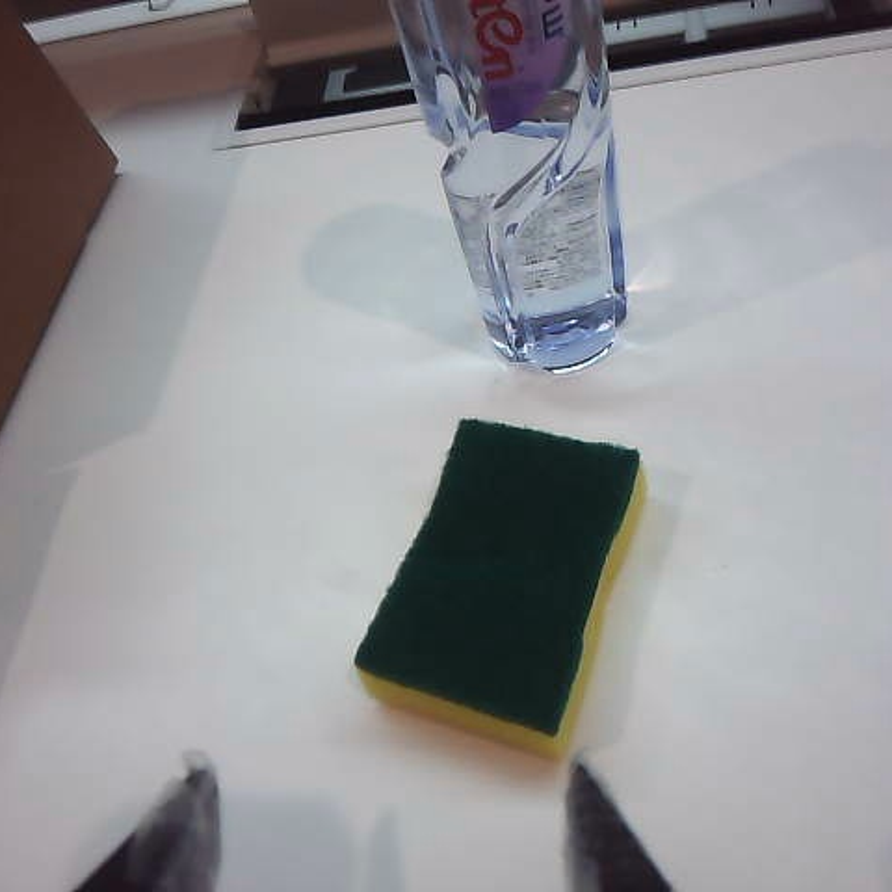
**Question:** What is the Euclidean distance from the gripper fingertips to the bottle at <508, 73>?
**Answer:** 20 centimetres

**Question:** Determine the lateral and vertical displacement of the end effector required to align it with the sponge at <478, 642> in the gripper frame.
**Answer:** right by 1 centimetre / down by 11 centimetres

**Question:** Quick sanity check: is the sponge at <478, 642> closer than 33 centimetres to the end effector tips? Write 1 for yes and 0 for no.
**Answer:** 1

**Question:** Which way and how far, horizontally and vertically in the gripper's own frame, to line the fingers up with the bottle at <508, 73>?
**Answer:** right by 1 centimetre, up by 5 centimetres

